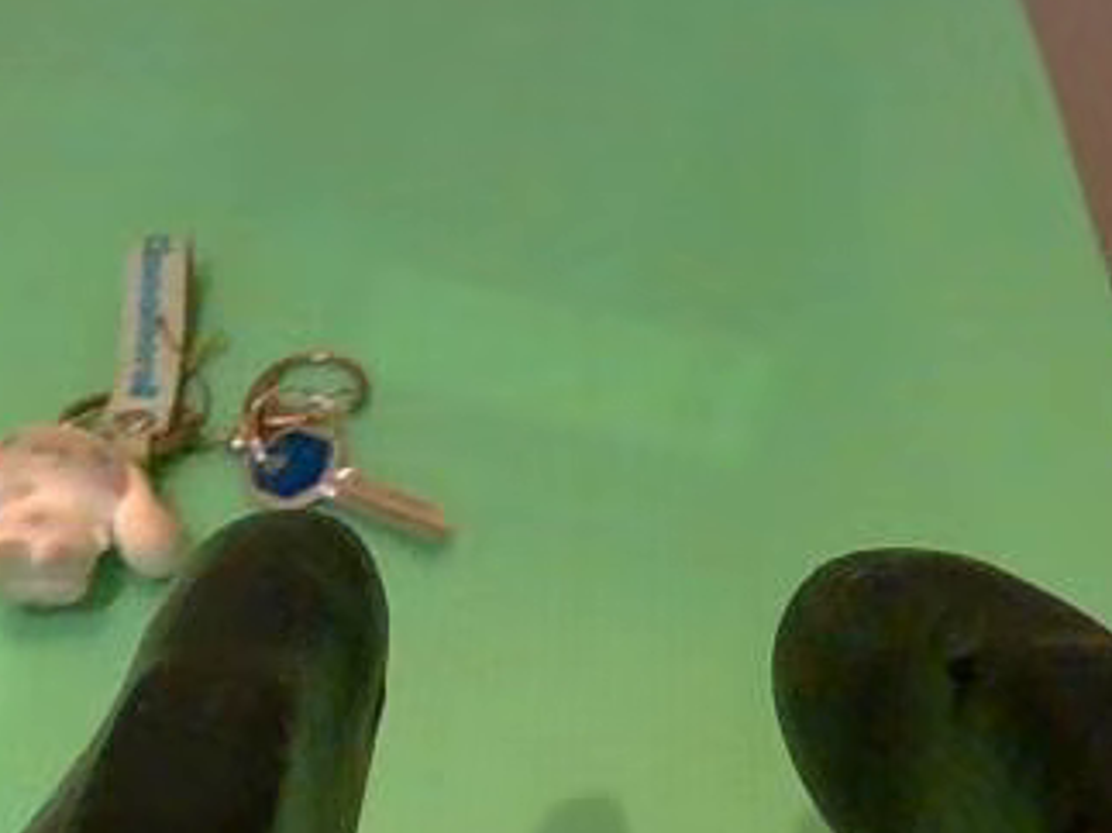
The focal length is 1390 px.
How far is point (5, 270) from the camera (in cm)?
32.5
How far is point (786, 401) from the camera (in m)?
0.28
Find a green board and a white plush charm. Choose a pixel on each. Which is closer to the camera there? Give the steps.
Green board: pixel (662, 170), depth ≈ 33.5 cm
White plush charm: pixel (53, 497), depth ≈ 24.9 cm
Comparison: 24.9 < 33.5
Closer to the camera: white plush charm
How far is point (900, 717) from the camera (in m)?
0.09
